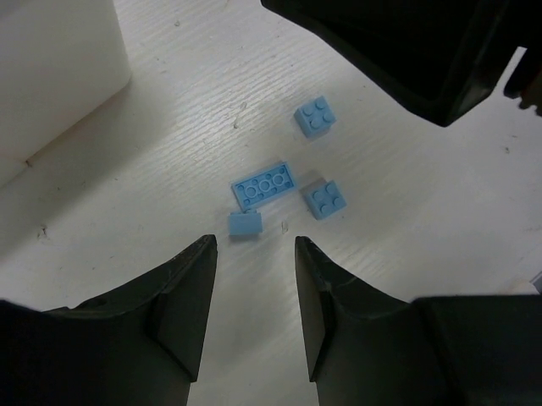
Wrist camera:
(1) Length of the small blue lego at pixel column 255, row 190? Answer in a sentence.
Solution: At its longest, the small blue lego at pixel column 255, row 190 measures roughly 3.2cm.
(2) Judging by the image, how wide do you think the tiny light-blue brick at pixel column 315, row 117 is? Answer in a sentence.
Solution: The tiny light-blue brick at pixel column 315, row 117 has a width of 1.8cm.
(3) From this photo, how wide is the small blue lego at pixel column 255, row 190? Answer in a sentence.
Solution: Edge to edge, the small blue lego at pixel column 255, row 190 spans 1.6cm.
